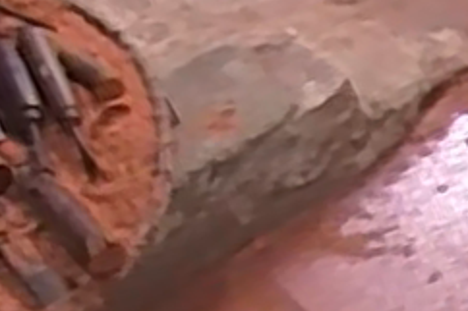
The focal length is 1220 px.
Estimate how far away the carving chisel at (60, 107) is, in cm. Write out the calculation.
Opposite edges: (26, 24), (99, 176)
True size ≈ 11.9 cm
Size in pixels = sqrt((99 - 26)^2 + (176 - 24)^2) = 169 px
Depth = focal length * true size / size in pixels = 1220 * 11.9 / 169 = 85.9 cm
